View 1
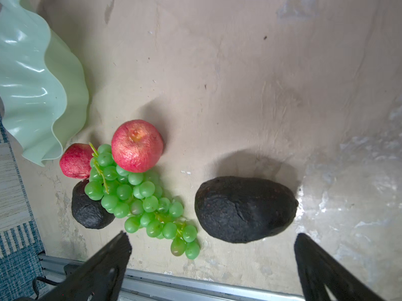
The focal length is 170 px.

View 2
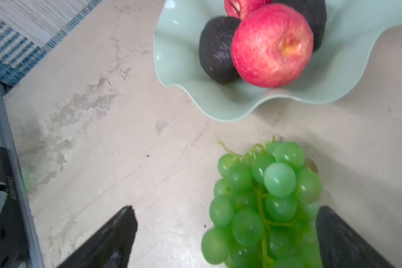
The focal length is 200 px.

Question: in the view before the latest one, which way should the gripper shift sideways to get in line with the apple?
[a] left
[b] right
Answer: [a] left

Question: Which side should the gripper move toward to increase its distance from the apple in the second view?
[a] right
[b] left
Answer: [b] left

